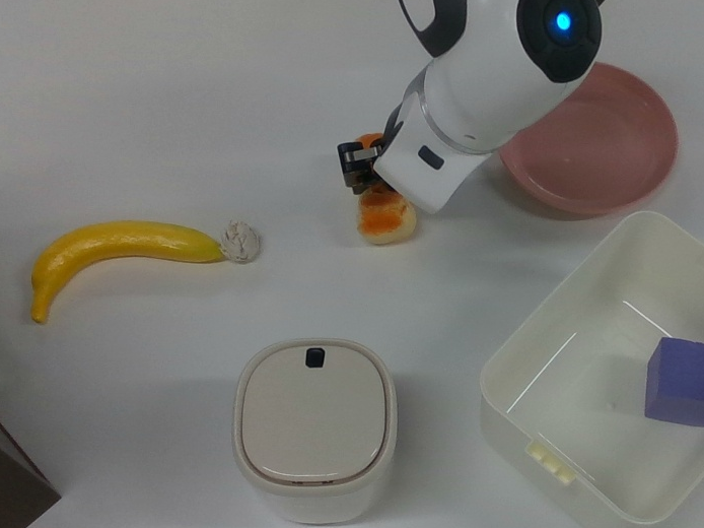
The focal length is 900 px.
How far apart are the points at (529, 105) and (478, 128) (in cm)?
6.0
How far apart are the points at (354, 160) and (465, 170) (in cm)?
13.4
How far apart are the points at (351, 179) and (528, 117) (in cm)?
24.6
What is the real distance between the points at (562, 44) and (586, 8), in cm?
3.3
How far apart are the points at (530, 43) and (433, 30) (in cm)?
8.8
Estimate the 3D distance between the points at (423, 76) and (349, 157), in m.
0.131
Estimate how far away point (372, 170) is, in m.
0.853
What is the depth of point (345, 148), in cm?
80.8
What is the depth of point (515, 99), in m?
0.622
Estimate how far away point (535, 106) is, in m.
0.630
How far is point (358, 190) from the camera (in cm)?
90.2
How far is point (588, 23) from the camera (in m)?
0.607
